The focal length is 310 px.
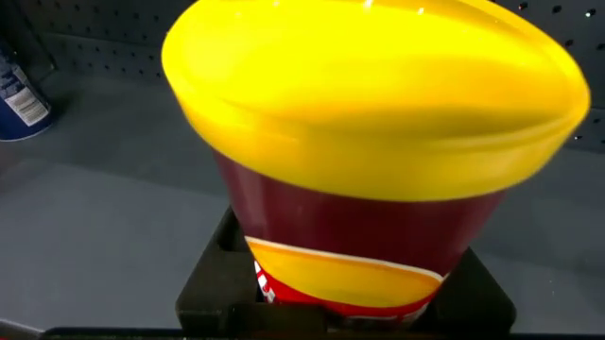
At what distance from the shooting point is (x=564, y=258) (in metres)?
0.26

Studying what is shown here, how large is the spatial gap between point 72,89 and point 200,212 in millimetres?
281

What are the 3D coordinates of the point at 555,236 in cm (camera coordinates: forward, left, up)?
(27.6, -22.3, -5.7)

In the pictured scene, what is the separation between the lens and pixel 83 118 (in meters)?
0.36

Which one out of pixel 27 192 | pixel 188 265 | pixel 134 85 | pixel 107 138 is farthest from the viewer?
pixel 134 85

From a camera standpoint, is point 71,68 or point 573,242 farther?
point 71,68

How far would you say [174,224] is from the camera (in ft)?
0.89

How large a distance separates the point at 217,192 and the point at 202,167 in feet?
0.13

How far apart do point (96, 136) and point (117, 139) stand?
24 millimetres

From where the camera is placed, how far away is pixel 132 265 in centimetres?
24.2

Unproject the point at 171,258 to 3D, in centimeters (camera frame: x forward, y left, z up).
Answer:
(24.8, 10.5, -6.9)

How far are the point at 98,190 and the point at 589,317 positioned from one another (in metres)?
0.41

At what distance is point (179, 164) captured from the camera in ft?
1.05

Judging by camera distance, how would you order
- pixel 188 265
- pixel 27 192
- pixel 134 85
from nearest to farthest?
pixel 188 265
pixel 27 192
pixel 134 85

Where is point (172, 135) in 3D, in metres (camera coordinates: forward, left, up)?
(0.350, 0.147, 0.041)

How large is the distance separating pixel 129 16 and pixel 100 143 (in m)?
0.16

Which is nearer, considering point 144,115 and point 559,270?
point 559,270

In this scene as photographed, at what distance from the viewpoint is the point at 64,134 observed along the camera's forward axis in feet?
1.12

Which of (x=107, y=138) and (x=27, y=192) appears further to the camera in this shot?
(x=107, y=138)

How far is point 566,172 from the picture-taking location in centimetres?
33.0

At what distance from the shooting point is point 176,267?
0.798 ft

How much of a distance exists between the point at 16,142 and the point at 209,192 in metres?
0.22

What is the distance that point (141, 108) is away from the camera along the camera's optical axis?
0.38 meters
